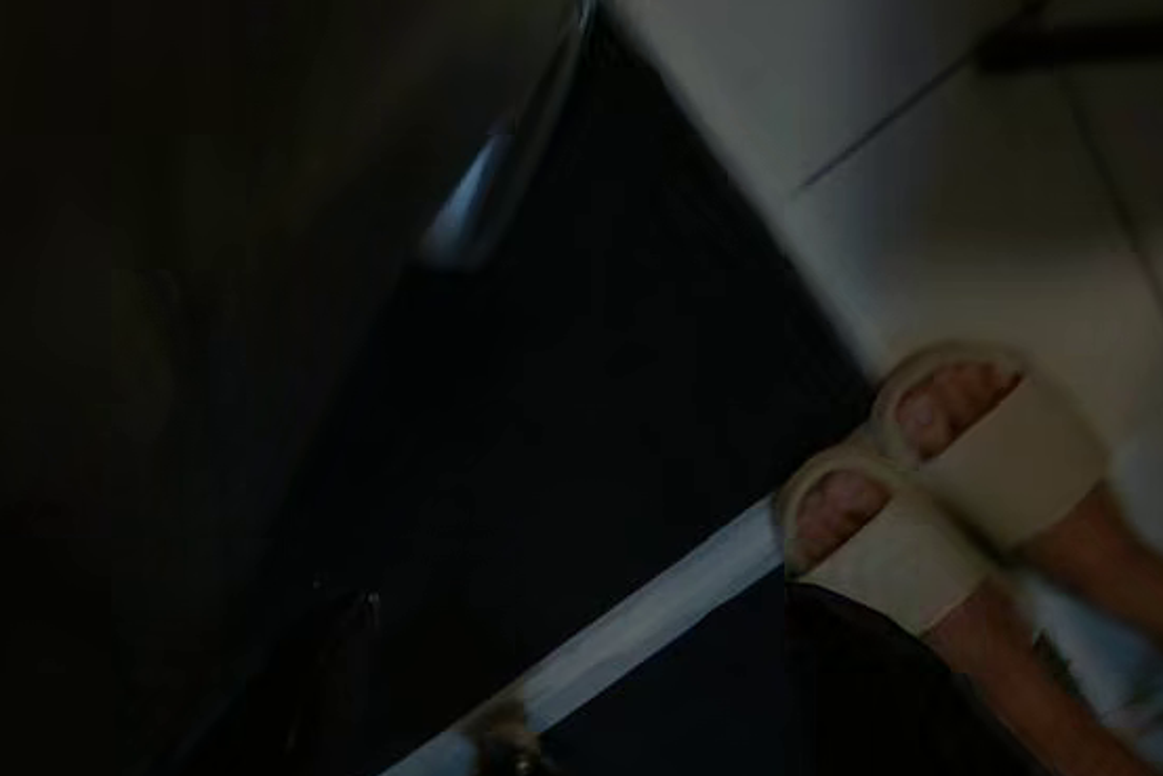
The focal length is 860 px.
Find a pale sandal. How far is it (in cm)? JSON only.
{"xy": [1016, 472], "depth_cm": 51.7}
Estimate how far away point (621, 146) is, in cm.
47.5
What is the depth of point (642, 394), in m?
0.530
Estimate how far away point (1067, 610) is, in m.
0.596
